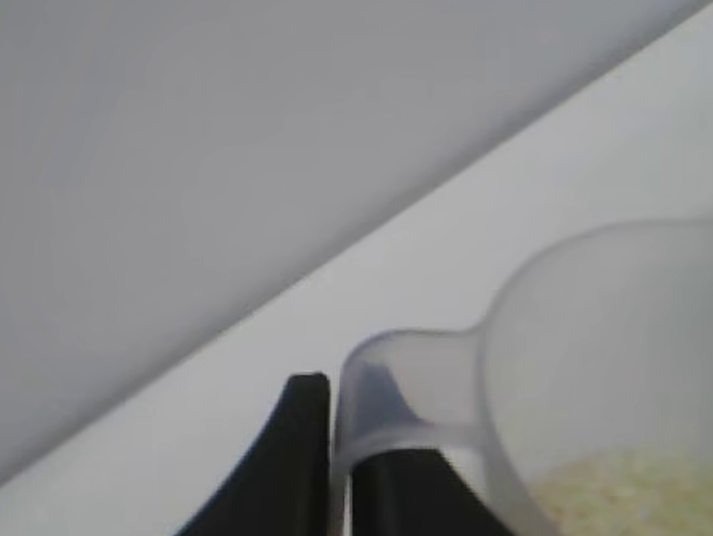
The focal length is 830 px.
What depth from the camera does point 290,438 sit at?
99mm

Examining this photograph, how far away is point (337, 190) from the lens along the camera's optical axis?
0.362 m

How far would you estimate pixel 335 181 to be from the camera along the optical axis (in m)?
0.361

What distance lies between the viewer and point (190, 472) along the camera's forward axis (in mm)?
302

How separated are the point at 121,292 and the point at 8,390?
58 millimetres

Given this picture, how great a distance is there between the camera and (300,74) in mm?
337

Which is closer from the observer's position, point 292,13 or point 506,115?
point 292,13

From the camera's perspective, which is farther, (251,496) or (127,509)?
(127,509)

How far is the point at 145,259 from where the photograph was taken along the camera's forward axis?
33.6 cm

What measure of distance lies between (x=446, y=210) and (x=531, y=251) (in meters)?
0.056

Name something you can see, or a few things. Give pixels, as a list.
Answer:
- scoop (654,362)

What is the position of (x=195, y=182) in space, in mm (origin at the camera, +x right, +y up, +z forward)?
(-65, 35, 334)

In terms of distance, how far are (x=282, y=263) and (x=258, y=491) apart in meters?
0.278

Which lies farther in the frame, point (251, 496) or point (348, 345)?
point (348, 345)

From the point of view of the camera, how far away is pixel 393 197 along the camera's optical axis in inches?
14.72

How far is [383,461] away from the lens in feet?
0.309

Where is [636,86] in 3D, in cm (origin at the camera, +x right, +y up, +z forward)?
(12.3, 8.0, 36.5)

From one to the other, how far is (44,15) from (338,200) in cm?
14.3
